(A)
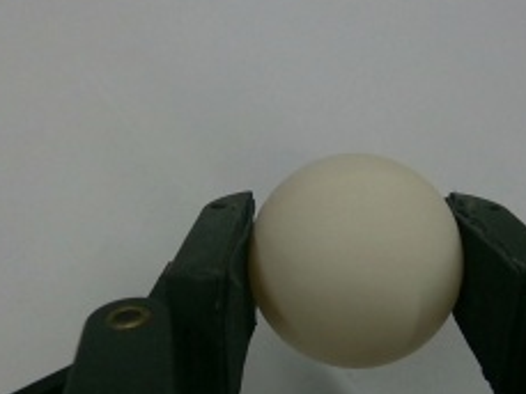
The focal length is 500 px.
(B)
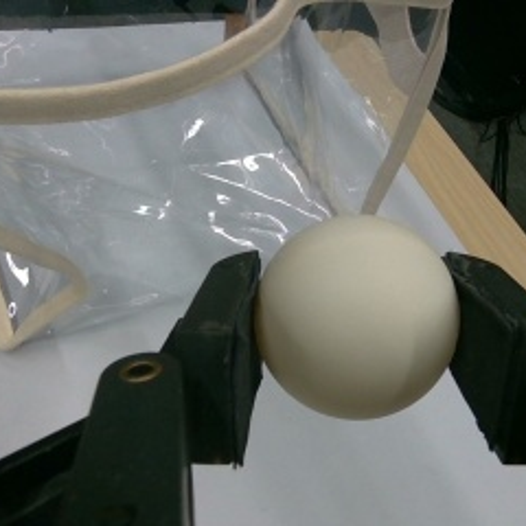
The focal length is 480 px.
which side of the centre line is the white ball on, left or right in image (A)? Right.
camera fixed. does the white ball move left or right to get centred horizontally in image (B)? Left.
